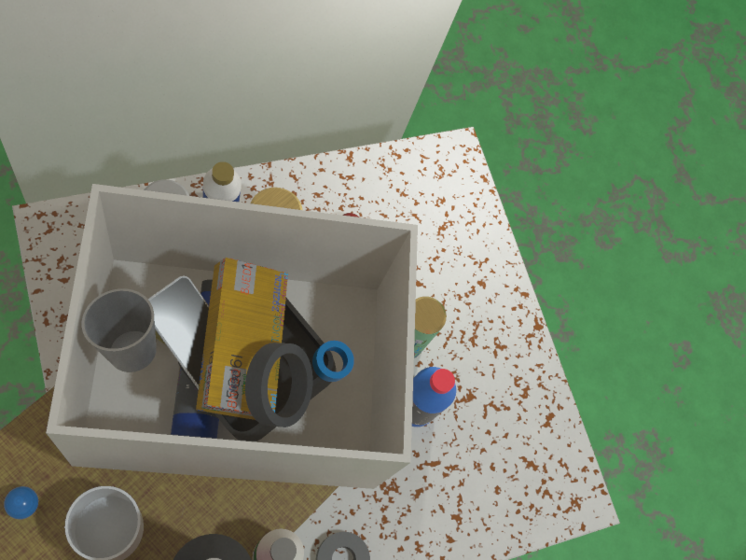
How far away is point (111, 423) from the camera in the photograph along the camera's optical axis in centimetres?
115.9

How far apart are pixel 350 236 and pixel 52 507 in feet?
1.682

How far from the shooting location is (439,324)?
1.158 metres

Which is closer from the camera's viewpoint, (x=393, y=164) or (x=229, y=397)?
(x=229, y=397)

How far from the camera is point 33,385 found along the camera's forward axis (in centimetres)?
206.7

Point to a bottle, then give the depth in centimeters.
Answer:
(432, 394), 112.7 centimeters

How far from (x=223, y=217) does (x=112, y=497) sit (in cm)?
39.1

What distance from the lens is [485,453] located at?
4.088 ft

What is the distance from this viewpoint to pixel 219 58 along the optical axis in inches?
53.75

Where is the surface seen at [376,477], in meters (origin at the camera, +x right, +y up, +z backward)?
(0.004, -0.250, -1.104)

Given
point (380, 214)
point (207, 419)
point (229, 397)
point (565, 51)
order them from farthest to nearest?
point (565, 51) > point (380, 214) > point (207, 419) > point (229, 397)

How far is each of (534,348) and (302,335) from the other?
1.238 feet

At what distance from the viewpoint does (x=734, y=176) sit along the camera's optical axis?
8.812ft

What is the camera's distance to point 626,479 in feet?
7.438

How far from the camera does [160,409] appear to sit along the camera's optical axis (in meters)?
1.178

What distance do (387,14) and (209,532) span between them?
0.826 m

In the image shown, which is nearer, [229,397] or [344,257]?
[229,397]

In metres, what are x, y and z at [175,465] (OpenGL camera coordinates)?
(-0.246, -0.231, -1.088)
